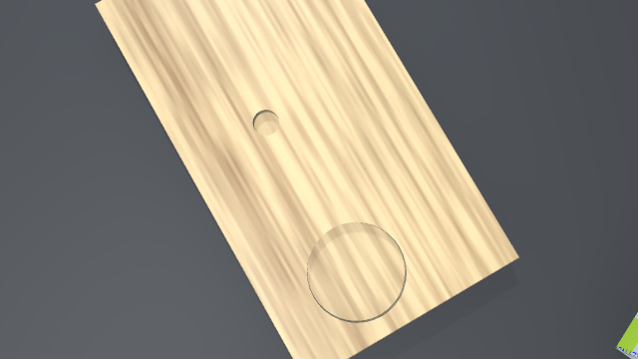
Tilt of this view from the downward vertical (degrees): 5
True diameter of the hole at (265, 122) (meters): 0.013
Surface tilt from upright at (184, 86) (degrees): 90
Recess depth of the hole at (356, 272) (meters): 0.006
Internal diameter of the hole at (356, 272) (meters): 0.049
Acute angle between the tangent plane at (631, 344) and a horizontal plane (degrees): 90
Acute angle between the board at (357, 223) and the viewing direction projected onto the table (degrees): 28
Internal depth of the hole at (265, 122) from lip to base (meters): 0.006
